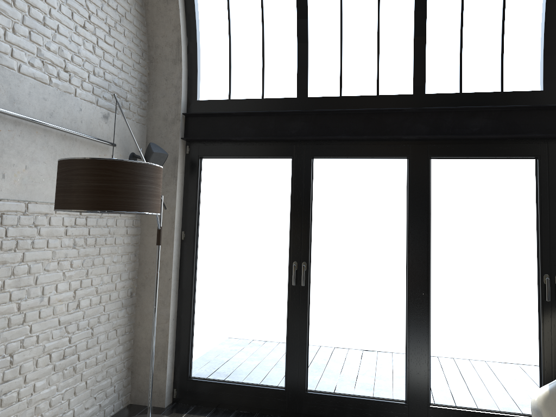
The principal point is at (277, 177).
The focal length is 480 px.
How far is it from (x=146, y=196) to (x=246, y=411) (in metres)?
2.57

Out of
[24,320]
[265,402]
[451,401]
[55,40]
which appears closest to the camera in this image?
[24,320]

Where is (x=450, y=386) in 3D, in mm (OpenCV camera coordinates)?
(1815, 2200, 5043)

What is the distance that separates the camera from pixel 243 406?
13.8 feet

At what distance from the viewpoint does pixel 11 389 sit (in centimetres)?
293

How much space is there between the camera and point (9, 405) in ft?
9.61

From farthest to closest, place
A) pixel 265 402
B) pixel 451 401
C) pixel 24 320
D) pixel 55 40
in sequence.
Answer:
1. pixel 451 401
2. pixel 265 402
3. pixel 55 40
4. pixel 24 320

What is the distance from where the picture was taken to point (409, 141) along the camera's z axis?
162 inches

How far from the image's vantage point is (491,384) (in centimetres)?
516

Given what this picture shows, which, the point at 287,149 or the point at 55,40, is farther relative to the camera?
the point at 287,149

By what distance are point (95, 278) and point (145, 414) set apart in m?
1.25

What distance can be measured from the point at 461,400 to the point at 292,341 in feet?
6.16

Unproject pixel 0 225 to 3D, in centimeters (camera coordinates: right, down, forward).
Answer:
(-164, 28, 285)

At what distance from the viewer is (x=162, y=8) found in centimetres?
445

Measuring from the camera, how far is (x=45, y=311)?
10.6 feet

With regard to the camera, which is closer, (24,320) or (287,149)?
(24,320)

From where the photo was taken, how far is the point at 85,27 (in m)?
3.61

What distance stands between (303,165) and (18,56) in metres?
2.35

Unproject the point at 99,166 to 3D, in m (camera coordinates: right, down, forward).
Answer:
(-0.90, -0.05, 2.42)

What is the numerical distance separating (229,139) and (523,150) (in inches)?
98.4

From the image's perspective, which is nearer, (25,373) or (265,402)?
(25,373)

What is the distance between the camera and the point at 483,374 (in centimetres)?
552

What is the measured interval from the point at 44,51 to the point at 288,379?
318cm
